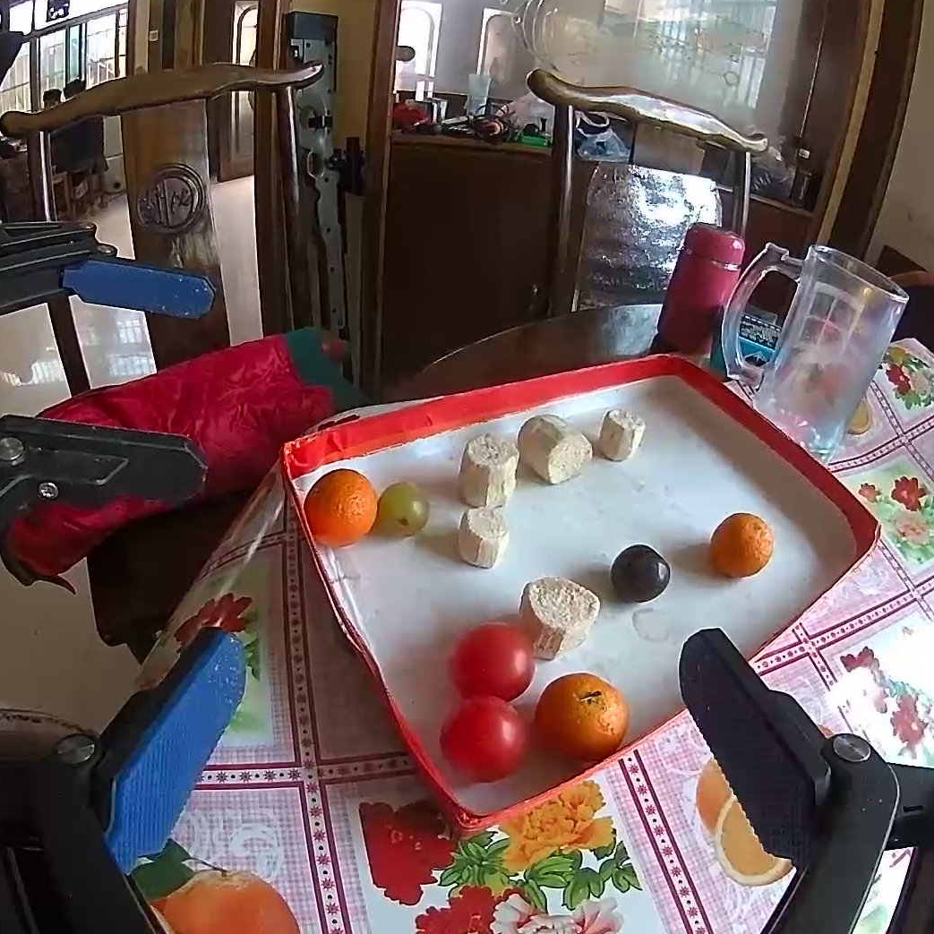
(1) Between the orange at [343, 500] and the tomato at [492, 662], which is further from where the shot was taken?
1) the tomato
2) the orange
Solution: 2
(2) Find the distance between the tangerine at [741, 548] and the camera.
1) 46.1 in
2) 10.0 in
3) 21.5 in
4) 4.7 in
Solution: 2
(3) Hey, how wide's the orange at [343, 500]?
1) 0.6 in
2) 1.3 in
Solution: 2
